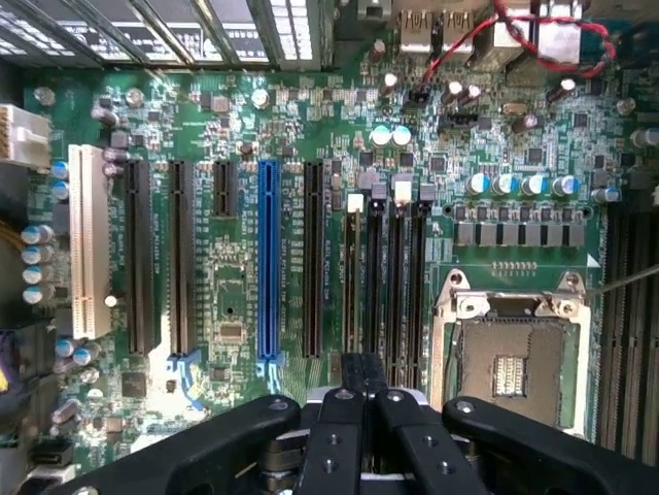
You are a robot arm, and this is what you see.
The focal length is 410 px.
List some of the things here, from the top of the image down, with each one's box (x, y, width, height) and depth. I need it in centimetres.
1. green motherboard: [26, 54, 626, 418], 18.5 cm
2. silver capacitor: [441, 80, 22, 25], 17.8 cm
3. white plastic connector: [0, 104, 51, 67], 17.1 cm
4. silver capacitor: [91, 106, 28, 22], 18.4 cm
5. white expansion slot: [69, 145, 41, 194], 17.8 cm
6. blue expansion slot: [256, 159, 25, 202], 18.7 cm
7. black expansion slot: [124, 160, 31, 195], 18.8 cm
8. black expansion slot: [303, 161, 21, 197], 19.0 cm
9. black expansion slot: [169, 161, 29, 194], 18.9 cm
10. black expansion slot: [213, 161, 26, 57], 18.5 cm
11. silver capacitor: [551, 175, 28, 22], 18.5 cm
12. white plastic connector: [393, 180, 19, 25], 17.5 cm
13. white plastic connector: [347, 193, 16, 20], 17.8 cm
14. black memory slot: [363, 200, 22, 154], 19.3 cm
15. black memory slot: [407, 202, 22, 187], 18.2 cm
16. black memory slot: [385, 204, 20, 183], 19.3 cm
17. black memory slot: [343, 211, 18, 141], 18.9 cm
18. silver capacitor: [21, 225, 34, 20], 18.5 cm
19. silver capacitor: [72, 341, 30, 25], 18.8 cm
20. silver capacitor: [51, 399, 29, 26], 19.0 cm

